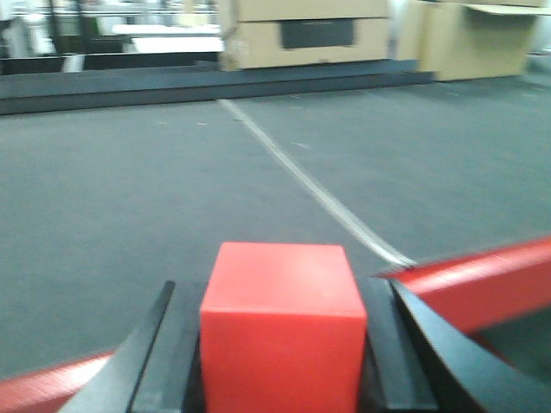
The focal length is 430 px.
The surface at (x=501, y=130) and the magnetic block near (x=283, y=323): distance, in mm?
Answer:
1113 mm
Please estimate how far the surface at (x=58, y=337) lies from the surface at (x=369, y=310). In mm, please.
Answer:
422 mm
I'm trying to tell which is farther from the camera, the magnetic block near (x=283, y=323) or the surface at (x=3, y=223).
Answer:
the surface at (x=3, y=223)
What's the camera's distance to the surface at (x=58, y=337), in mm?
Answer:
431 mm
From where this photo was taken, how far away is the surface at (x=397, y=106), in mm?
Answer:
1193 mm
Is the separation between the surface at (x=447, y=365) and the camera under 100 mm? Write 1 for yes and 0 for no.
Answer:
1
